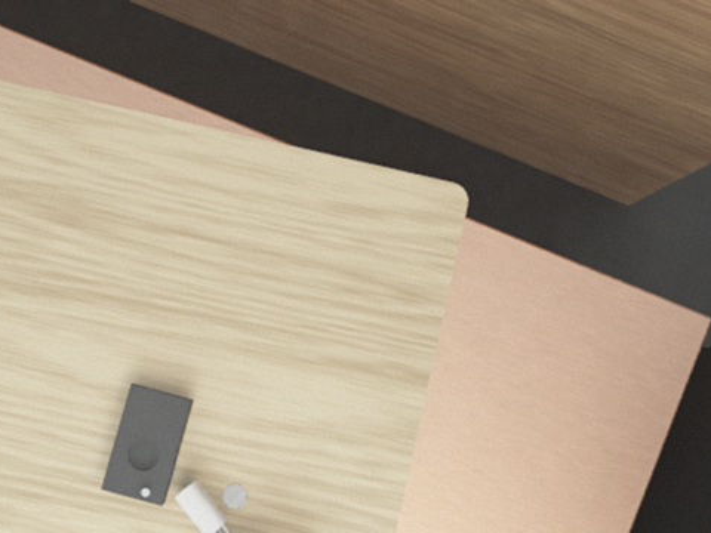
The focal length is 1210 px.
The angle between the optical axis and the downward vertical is 6 degrees.
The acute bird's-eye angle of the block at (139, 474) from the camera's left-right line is 75 degrees.
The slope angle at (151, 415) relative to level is 0 degrees.
